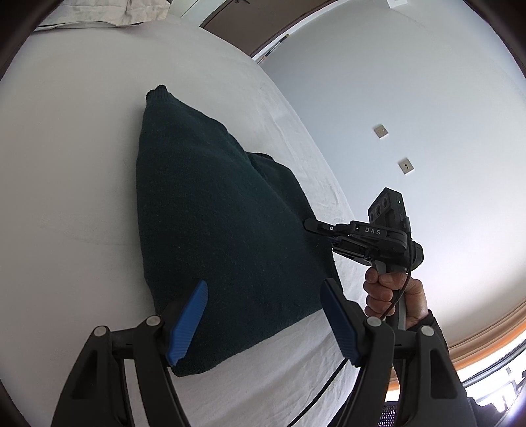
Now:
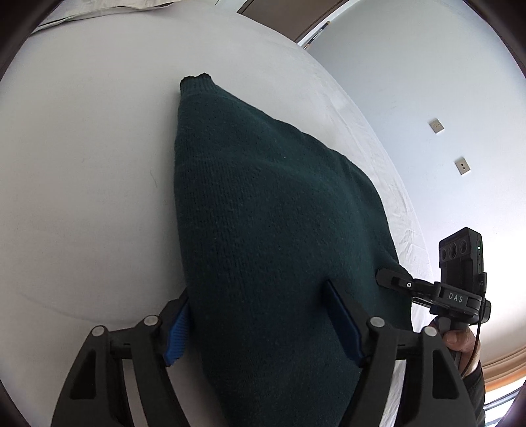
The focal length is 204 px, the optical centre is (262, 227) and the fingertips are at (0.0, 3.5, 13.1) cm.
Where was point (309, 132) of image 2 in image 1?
[236, 136]
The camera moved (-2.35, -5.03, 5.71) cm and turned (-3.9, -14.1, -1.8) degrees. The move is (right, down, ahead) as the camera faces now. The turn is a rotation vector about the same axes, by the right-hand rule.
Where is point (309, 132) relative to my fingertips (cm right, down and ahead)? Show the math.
Same point in image 1: (236, 136)
Lens distortion: too large to triangulate
Depth by eye ≈ 30.0 cm
Right of the camera ≈ 7.8 cm
Down from the camera ≈ -15.5 cm
From the fingertips = (right, down, depth) - fingertips = (7.8, -15.5, 30.0) - (0.0, 3.5, 13.1) = (7.8, -19.0, 16.9) cm
If I closed now, would that point be between the fingertips? no
